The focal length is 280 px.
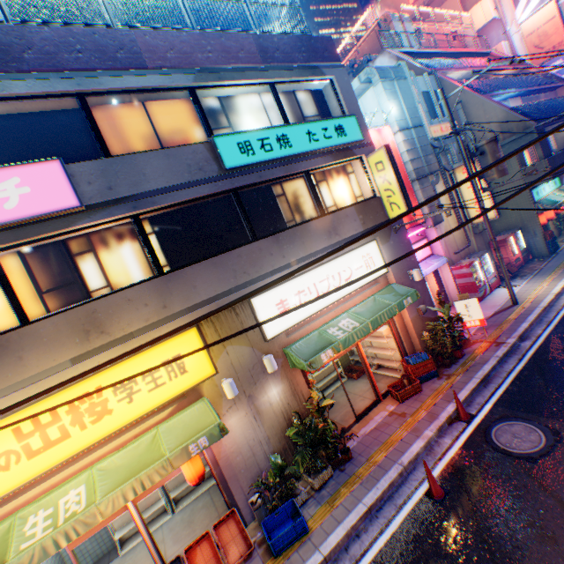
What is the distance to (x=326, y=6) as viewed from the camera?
5894 cm

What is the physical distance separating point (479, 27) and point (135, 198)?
4082 centimetres

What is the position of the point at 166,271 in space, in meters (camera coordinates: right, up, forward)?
(-3.06, 0.27, 7.46)

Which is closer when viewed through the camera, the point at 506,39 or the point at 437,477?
the point at 437,477

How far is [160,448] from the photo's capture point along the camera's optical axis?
19.7 feet

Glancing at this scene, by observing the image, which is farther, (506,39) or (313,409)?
(506,39)

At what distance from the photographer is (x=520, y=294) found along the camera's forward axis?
13492mm

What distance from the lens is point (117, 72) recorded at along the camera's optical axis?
22.6 feet

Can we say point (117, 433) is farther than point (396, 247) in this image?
No

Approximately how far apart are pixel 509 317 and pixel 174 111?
14694 mm

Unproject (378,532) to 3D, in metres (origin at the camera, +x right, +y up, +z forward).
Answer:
(2.08, -5.41, 6.08)

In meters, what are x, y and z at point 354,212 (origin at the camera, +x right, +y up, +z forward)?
(2.57, 2.45, 9.98)

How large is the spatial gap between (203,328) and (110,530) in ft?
23.1

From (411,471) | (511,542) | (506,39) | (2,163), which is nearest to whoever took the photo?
(511,542)

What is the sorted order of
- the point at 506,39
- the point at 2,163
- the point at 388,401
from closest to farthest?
the point at 2,163
the point at 388,401
the point at 506,39

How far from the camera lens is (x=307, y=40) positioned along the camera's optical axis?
32.3 ft

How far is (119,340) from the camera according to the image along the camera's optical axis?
20.5 ft

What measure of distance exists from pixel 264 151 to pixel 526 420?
10176 mm

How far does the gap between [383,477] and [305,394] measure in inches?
110

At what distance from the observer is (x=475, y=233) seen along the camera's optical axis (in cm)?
1647

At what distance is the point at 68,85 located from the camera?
639 centimetres

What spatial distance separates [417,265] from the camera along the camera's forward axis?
1119 centimetres

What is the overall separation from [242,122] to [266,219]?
3220mm
